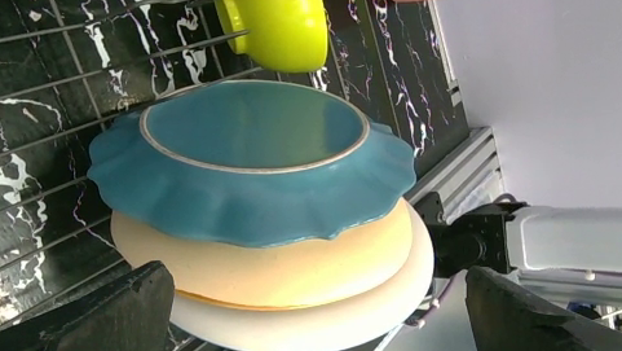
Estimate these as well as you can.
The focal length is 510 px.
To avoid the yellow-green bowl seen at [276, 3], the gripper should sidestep right.
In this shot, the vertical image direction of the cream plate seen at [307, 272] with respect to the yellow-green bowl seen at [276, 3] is down.
